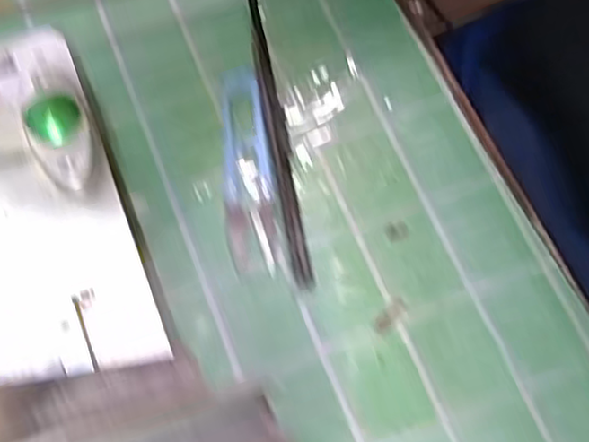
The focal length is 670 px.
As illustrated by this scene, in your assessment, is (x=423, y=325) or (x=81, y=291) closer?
(x=81, y=291)

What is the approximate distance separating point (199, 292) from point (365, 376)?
0.280ft

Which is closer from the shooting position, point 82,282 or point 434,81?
point 82,282

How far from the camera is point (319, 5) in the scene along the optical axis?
0.375 meters

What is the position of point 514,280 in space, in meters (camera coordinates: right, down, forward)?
(0.104, 0.028, 0.330)

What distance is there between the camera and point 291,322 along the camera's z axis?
31.3cm

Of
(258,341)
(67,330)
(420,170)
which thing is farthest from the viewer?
(420,170)

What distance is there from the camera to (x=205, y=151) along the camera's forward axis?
33.9cm

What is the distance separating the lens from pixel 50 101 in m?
0.282

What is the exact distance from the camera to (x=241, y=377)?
29.9 centimetres

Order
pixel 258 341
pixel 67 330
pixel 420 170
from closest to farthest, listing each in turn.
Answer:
pixel 67 330 < pixel 258 341 < pixel 420 170

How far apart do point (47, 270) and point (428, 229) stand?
18.1 cm

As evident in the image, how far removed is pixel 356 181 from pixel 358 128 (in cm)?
3.0

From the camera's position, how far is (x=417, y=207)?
0.337 m

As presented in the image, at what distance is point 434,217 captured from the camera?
33.6 cm

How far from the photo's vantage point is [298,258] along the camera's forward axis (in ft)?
1.045

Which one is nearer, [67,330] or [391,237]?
[67,330]

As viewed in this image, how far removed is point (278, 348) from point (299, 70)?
5.68 inches

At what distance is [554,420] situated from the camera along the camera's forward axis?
312 millimetres

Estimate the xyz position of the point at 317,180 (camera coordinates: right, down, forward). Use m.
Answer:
(0.011, -0.020, 0.335)

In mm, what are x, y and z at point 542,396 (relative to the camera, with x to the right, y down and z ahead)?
(111, 79, 315)

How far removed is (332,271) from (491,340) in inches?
3.12

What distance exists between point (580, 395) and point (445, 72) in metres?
0.174
